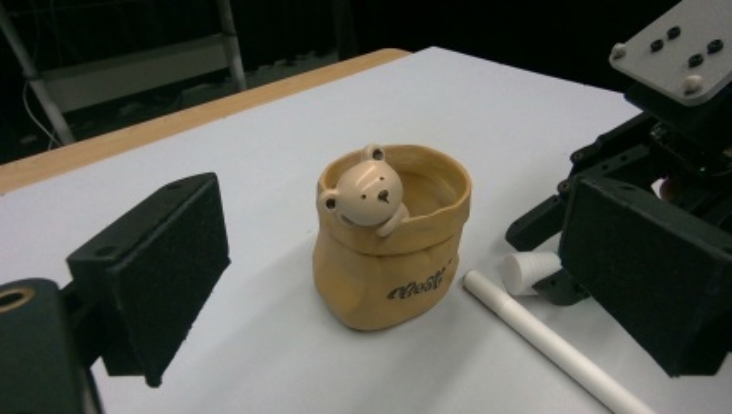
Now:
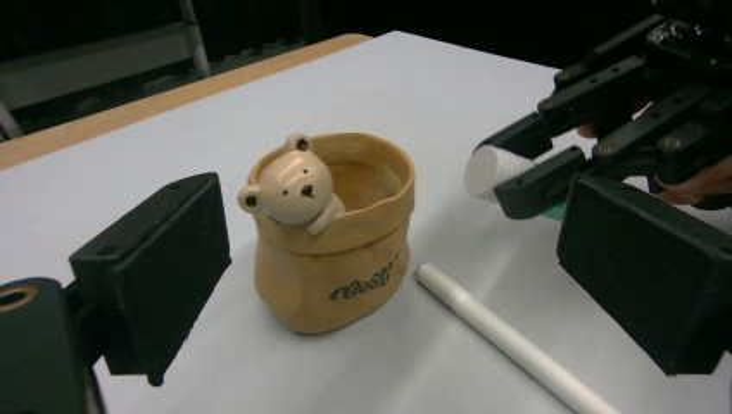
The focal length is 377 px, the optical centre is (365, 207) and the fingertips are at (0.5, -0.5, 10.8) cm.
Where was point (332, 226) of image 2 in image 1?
[398, 230]
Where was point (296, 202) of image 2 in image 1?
[371, 206]
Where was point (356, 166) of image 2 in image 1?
[410, 176]
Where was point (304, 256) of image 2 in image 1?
[370, 256]
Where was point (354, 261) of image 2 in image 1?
[413, 263]
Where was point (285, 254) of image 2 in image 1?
[352, 253]
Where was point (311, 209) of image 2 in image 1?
[383, 213]
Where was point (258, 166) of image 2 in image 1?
[326, 172]
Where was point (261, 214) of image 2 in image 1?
[333, 216]
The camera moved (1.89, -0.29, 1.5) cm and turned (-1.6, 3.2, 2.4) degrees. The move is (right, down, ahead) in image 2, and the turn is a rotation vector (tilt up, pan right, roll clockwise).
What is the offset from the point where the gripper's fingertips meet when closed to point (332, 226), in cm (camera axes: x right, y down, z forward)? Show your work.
Same point in image 1: (398, 230)
Lens distortion: small
Corrected for the turn = (398, 230) rotated by (1.6, -3.2, -2.4) degrees = (378, 218)
Shift in x = 378 - 332 = 46 px
Pixels from centre = 378 - 365 = 13 px
Depth = (focal length * move right - pixels from centre * move ahead) / shift = (377 * 1.89 - 13 * 1.5) / 46 = (712.53 - 19.5) / 46 = 693.03 / 46 = 15.1 cm
Right of the camera = (x - centre x) * depth / focal length = (332 - 365) * 15.1 / 377 = -1.3 cm
Down from the camera = (y - centre y) * depth / focal length = (226 - 207) * 15.1 / 377 = 0.8 cm
Offset = (right, down, depth) - fingertips = (-1.3, 0.8, 15.1) - (0.5, -0.5, 10.8) = (-1.8, 1.3, 4.3) cm
Between the fingers? no
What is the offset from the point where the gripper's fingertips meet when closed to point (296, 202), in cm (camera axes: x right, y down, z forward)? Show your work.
Same point in image 1: (371, 206)
Lens distortion: small
Corrected for the turn = (371, 206) rotated by (1.6, -3.2, -2.4) degrees = (350, 196)
Shift in x = 350 - 296 = 54 px
Pixels from centre = 350 - 365 = -15 px
Depth = (focal length * move right - pixels from centre * move ahead) / shift = (377 * 1.89 - (-15) * 1.5) / 54 = (712.53 - (-22.5)) / 54 = 735.03 / 54 = 13.6 cm
Right of the camera = (x - centre x) * depth / focal length = (296 - 365) * 13.6 / 377 = -2.5 cm
Down from the camera = (y - centre y) * depth / focal length = (202 - 207) * 13.6 / 377 = -0.2 cm
Offset = (right, down, depth) - fingertips = (-2.5, -0.2, 13.6) - (0.5, -0.5, 10.8) = (-3.0, 0.3, 2.8) cm
Between the fingers? no
